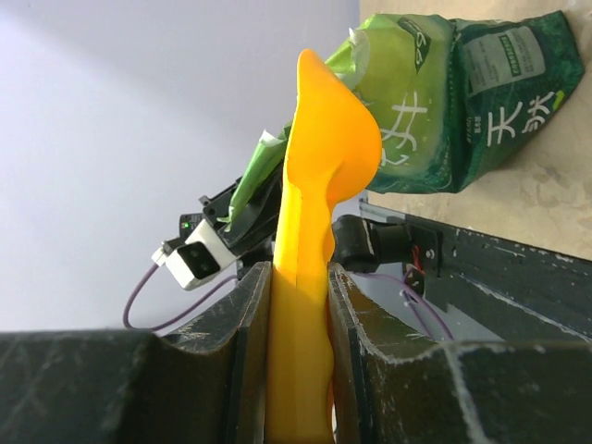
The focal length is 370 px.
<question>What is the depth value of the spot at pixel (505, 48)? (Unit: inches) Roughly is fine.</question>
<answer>11</answer>
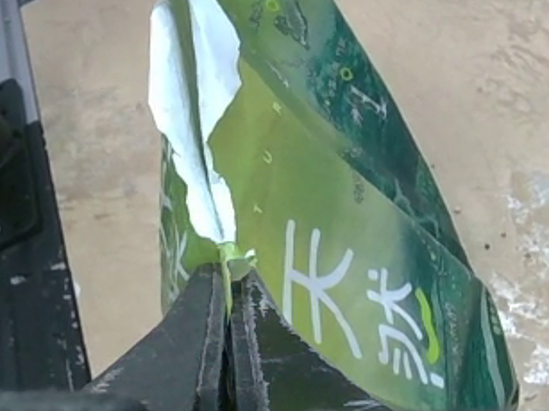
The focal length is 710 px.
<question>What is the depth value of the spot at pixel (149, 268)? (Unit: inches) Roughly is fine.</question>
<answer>17</answer>
